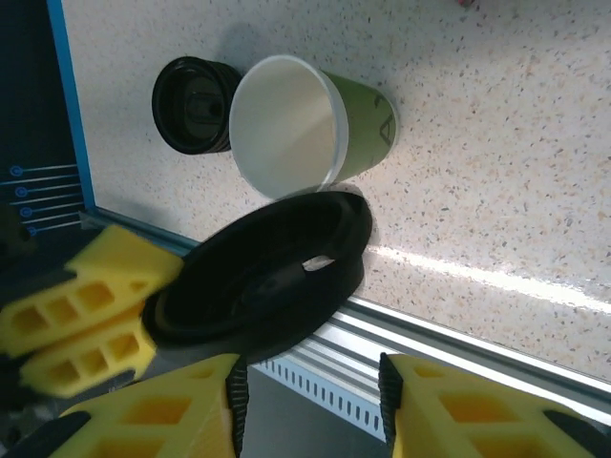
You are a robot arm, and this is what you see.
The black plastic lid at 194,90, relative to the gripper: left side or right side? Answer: left
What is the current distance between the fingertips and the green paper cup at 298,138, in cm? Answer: 22.0
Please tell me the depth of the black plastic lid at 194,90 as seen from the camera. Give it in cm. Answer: 36.7
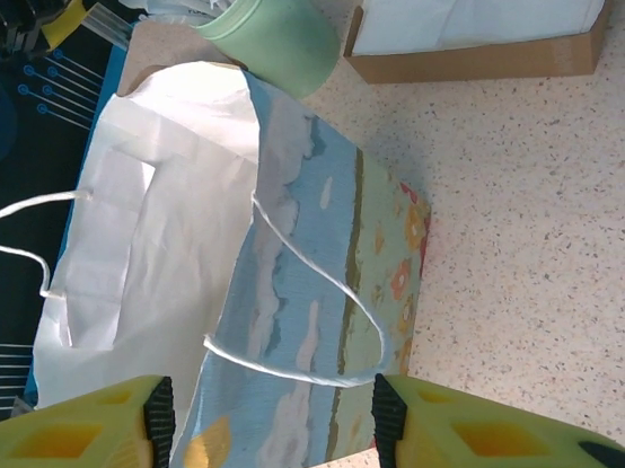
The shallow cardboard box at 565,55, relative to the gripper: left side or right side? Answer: right
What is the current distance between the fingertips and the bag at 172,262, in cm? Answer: 25.5
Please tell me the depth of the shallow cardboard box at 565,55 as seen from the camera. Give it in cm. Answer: 33.8
